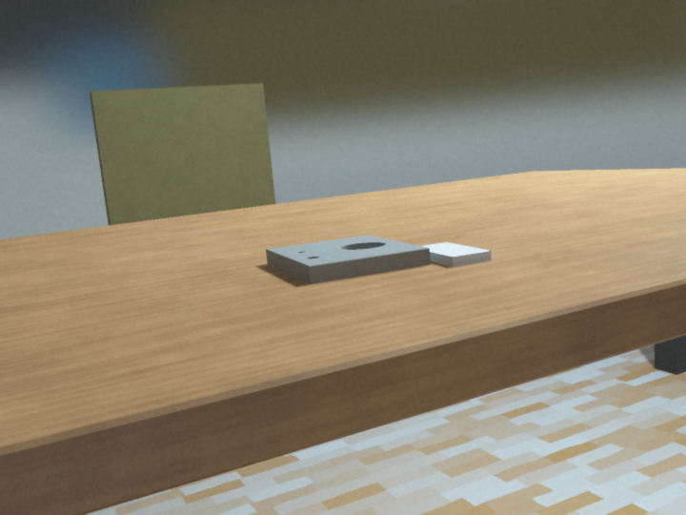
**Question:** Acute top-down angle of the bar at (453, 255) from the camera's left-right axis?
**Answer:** About 69°.

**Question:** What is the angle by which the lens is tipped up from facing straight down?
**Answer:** About 81°.

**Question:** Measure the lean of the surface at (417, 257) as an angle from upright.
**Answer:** About 0°.

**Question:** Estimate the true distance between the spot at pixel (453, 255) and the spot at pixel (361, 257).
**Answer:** About 2.4 in.

